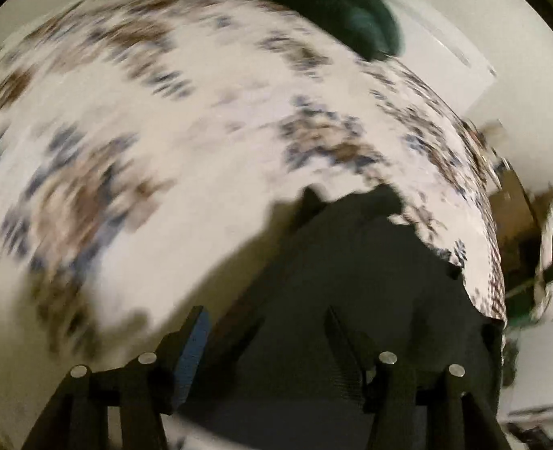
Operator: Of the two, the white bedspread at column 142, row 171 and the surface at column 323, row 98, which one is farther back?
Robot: the surface at column 323, row 98
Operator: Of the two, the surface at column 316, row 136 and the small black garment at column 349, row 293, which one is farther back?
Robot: the surface at column 316, row 136
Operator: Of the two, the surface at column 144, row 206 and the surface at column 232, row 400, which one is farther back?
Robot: the surface at column 144, row 206
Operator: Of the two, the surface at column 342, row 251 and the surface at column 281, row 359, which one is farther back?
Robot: the surface at column 342, row 251
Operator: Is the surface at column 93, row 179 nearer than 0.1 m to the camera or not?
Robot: no
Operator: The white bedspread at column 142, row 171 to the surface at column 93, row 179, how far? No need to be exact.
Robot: 0.06 m
